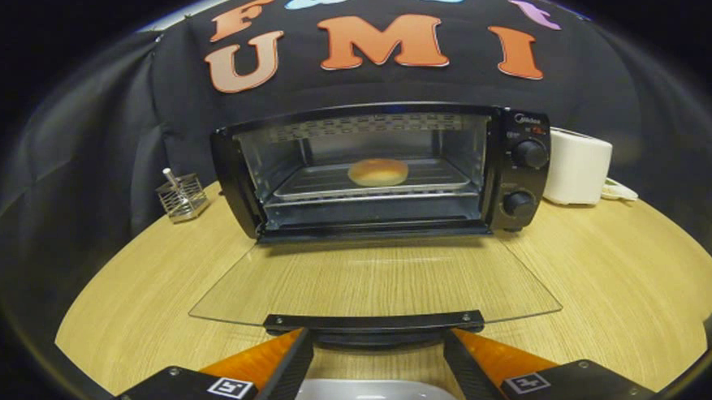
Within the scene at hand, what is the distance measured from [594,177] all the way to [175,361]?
66.0cm

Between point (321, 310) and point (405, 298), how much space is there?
0.272ft

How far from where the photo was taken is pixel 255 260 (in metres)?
0.326

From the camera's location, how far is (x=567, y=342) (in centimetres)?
13.0

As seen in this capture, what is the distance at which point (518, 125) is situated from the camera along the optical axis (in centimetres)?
21.7

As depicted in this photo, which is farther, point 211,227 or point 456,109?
point 211,227

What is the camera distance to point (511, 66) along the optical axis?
1.756ft

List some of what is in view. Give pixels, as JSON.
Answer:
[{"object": "ribbed metal tray", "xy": [312, 184]}]

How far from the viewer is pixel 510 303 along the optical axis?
0.194 meters

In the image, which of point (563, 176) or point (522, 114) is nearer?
point (522, 114)

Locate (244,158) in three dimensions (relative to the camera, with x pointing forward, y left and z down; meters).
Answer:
(0.310, 0.141, -0.065)

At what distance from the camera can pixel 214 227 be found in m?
0.456

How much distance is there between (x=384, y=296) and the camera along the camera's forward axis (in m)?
0.237

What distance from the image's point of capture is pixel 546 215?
33.4 centimetres

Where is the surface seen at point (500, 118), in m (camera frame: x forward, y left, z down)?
(0.222, -0.140, -0.100)

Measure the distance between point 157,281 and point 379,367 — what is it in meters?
0.368

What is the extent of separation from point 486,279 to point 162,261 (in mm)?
498

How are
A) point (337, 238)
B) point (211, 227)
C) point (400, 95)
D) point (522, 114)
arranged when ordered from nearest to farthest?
point (522, 114) → point (337, 238) → point (211, 227) → point (400, 95)
